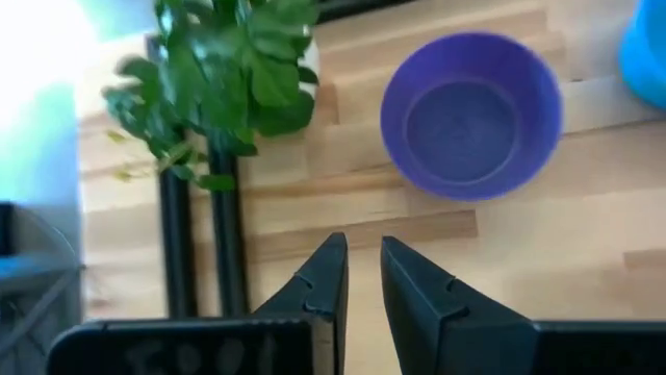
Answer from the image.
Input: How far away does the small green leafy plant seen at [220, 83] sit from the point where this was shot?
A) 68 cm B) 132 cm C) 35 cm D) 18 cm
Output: D
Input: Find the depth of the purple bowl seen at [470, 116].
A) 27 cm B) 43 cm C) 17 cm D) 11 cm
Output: A
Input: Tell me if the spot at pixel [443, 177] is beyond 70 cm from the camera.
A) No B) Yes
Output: A
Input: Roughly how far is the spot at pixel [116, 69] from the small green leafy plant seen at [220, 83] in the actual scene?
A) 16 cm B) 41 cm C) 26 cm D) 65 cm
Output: C
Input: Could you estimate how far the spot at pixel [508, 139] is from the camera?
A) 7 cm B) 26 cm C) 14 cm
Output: B
